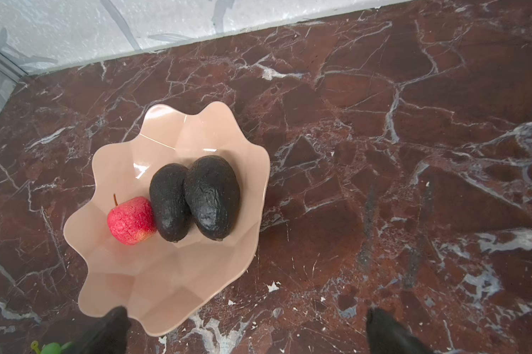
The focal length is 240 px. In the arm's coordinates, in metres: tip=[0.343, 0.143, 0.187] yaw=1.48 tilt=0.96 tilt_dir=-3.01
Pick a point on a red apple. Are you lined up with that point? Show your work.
Red apple: at (130, 216)
Where the gripper would land if lowered vertically: (293, 312)
Error right in the image: about -0.168 m
Error up in the image: about 0.093 m
Image right, in the arm's axes = (cos(yaw), sin(yaw)) = (cos(1.48), sin(1.48)) = (0.091, 0.996)
Image up, in the arm's axes = (-sin(yaw), cos(yaw)) = (-0.996, 0.091)
Move = error right * image right + error up * image up = -0.168 * (0.091, 0.996) + 0.093 * (-0.996, 0.091) = (-0.108, -0.159) m
Goal = tip + move = (0.343, 0.143) + (-0.108, -0.159) = (0.235, -0.016) m
Length of the move = sqrt((-0.108)^2 + (-0.159)^2) = 0.192 m
Lined up (within 0.02 m)? 0.192 >= 0.02, so no
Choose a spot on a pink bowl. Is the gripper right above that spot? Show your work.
Pink bowl: at (156, 277)
Where the gripper would land if lowered vertically: (293, 312)
Error right in the image: about -0.152 m
Error up in the image: about 0.035 m
Image right, in the arm's axes = (cos(yaw), sin(yaw)) = (cos(1.48), sin(1.48)) = (0.091, 0.996)
Image up, in the arm's axes = (-sin(yaw), cos(yaw)) = (-0.996, 0.091)
Move = error right * image right + error up * image up = -0.152 * (0.091, 0.996) + 0.035 * (-0.996, 0.091) = (-0.049, -0.148) m
Goal = tip + move = (0.343, 0.143) + (-0.049, -0.148) = (0.294, -0.005) m
Length of the move = sqrt((-0.049)^2 + (-0.148)^2) = 0.156 m
Lined up (within 0.02 m)? 0.156 >= 0.02, so no
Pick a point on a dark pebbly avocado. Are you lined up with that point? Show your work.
Dark pebbly avocado: at (211, 184)
Where the gripper would land if lowered vertically: (293, 312)
Error right in the image: about -0.067 m
Error up in the image: about 0.113 m
Image right, in the arm's axes = (cos(yaw), sin(yaw)) = (cos(1.48), sin(1.48)) = (0.091, 0.996)
Image up, in the arm's axes = (-sin(yaw), cos(yaw)) = (-0.996, 0.091)
Move = error right * image right + error up * image up = -0.067 * (0.091, 0.996) + 0.113 * (-0.996, 0.091) = (-0.119, -0.056) m
Goal = tip + move = (0.343, 0.143) + (-0.119, -0.056) = (0.224, 0.087) m
Length of the move = sqrt((-0.119)^2 + (-0.056)^2) = 0.132 m
Lined up (within 0.02 m)? 0.132 >= 0.02, so no
